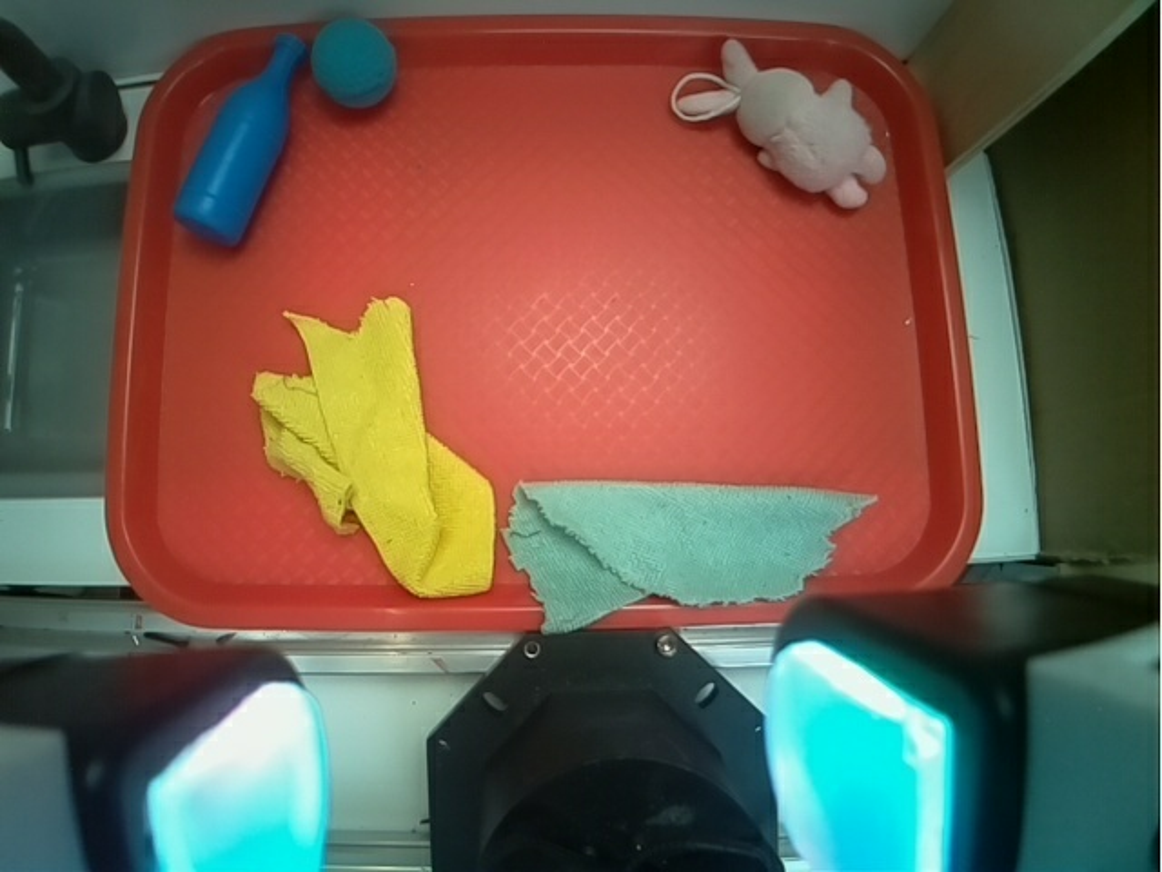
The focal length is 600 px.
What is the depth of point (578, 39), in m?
0.31
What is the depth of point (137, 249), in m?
0.30
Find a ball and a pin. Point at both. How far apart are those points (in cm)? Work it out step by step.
Ball: at (354, 64), depth ≈ 29.6 cm
Pin: at (238, 146), depth ≈ 29.4 cm
Difference across the image ≈ 7.3 cm
Depth difference = 29.6 - 29.4 = 0.2 cm
Total distance = √(difference across the image² + depth difference²) = √(7.3² + 0.2²) = 7.3 cm
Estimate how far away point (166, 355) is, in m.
0.31
